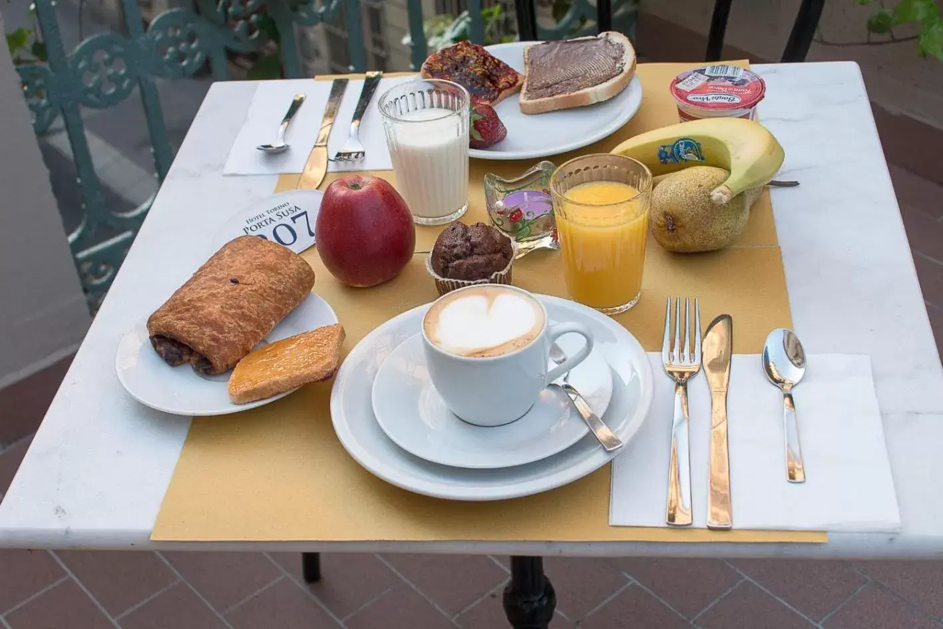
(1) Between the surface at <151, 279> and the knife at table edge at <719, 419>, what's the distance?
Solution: Approx. 17.8 inches
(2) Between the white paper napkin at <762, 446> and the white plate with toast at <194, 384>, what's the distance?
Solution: Approx. 14.9 inches
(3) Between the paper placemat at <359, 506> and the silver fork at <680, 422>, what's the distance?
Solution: Approx. 8.3 inches
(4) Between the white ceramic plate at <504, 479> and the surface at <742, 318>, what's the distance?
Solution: Approx. 9.2 inches
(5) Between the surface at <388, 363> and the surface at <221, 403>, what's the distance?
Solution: Approx. 4.5 inches
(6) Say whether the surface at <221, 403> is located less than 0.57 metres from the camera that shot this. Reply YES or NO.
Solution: NO
